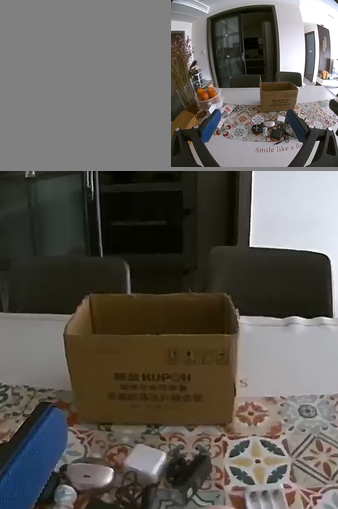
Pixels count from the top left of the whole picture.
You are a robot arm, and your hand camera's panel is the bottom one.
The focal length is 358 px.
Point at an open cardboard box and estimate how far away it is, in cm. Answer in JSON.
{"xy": [152, 360], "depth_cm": 44.9}
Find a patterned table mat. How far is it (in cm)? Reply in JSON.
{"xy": [323, 424], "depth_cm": 50.5}
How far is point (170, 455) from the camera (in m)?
0.448
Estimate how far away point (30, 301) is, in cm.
88.5
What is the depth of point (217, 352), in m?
0.449
